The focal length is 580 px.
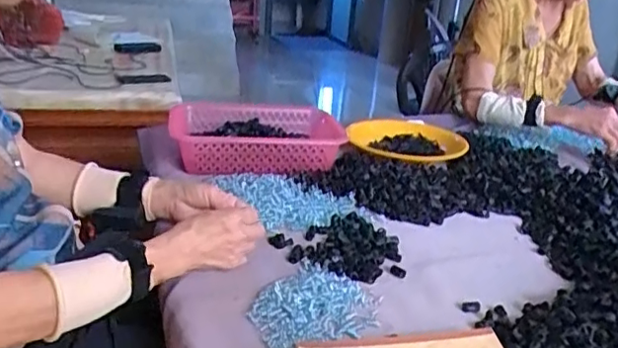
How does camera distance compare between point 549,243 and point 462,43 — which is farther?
point 462,43

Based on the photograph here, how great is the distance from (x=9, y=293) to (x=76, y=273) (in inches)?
2.81

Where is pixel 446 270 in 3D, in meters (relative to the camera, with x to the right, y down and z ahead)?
(0.181, 0.126, 0.757)

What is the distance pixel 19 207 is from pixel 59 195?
0.160m

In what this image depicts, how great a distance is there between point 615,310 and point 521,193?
379 mm

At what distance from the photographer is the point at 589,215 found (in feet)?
2.814

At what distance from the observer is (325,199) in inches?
34.88

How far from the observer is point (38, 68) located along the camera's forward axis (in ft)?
5.217

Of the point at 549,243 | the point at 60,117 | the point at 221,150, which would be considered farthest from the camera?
the point at 60,117

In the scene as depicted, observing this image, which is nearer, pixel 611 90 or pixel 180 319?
pixel 180 319

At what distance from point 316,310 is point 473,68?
843 mm

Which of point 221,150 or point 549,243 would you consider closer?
point 549,243

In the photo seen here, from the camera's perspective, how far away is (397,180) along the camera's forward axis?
951 mm

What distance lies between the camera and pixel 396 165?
1005 mm

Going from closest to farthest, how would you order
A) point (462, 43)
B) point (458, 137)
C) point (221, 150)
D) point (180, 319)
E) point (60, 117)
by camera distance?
point (180, 319) < point (221, 150) < point (458, 137) < point (462, 43) < point (60, 117)

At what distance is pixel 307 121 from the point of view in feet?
3.649

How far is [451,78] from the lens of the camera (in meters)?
1.397

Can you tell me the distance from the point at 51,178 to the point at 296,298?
0.404 meters

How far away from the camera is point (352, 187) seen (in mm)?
915

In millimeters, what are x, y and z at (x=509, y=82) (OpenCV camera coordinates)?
(465, -211, 1336)

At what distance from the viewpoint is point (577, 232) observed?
836 mm

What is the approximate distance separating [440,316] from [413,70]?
3.556 ft

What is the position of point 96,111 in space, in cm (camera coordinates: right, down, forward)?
(-55.2, -16.3, 149.7)
